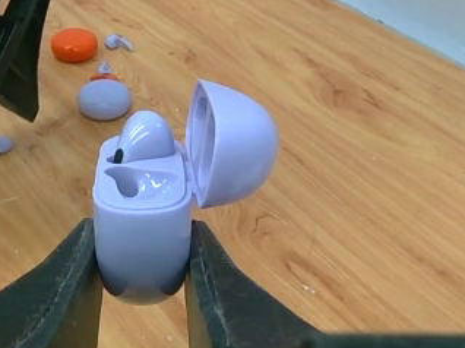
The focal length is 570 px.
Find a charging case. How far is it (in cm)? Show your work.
Position in the image: (146, 199)
Opposite edges: (98, 268), (240, 92)
Size in pixels = √((240 - 98)² + (268 - 92)²) = 226 px
Actual size ≈ 4.7 cm
Depth = focal length · actual size / size in pixels = 570 · 4.7 / 226 = 11.9 cm
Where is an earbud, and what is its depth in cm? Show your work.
Position in the image: (146, 138)
Opposite edges: (118, 139), (170, 131)
Size in pixels = √((170 - 118)² + (139 - 131)²) = 53 px
Actual size ≈ 1.2 cm
Depth = focal length · actual size / size in pixels = 570 · 1.2 / 53 = 12.9 cm
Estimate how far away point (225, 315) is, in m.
0.087
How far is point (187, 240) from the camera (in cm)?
11.7
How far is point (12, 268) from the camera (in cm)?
39.4
